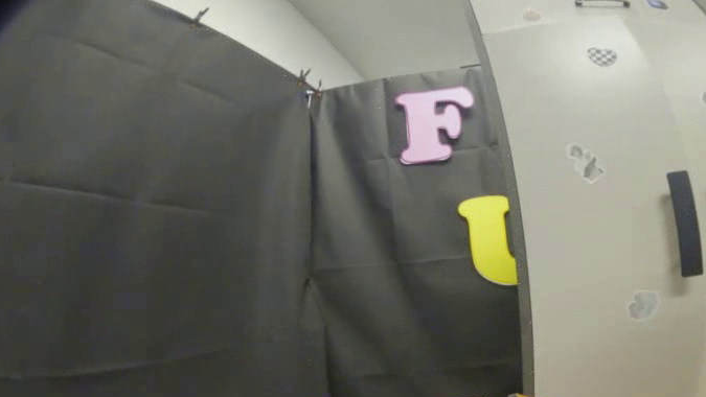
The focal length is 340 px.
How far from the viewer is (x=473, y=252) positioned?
995 mm

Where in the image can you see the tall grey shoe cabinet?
(644, 213)

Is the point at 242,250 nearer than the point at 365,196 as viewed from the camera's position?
Yes

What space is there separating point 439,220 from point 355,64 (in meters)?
2.440

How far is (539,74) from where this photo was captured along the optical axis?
43.0 centimetres

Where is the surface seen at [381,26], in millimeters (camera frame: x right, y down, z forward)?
(155, -1605, 2399)

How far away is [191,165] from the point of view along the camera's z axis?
0.831m

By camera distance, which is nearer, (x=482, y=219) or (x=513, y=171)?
(x=513, y=171)

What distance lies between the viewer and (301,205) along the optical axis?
3.817 feet

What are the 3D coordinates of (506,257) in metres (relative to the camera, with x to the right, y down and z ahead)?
(0.475, 0.203, 0.942)

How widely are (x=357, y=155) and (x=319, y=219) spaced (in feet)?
0.989

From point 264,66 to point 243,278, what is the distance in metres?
0.899

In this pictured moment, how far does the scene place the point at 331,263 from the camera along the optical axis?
3.660ft

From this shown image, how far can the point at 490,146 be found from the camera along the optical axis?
3.597ft

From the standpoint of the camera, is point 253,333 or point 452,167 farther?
point 452,167

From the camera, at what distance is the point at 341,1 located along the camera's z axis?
211.4 cm

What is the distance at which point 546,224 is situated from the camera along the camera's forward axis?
391 millimetres

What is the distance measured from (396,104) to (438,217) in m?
0.536
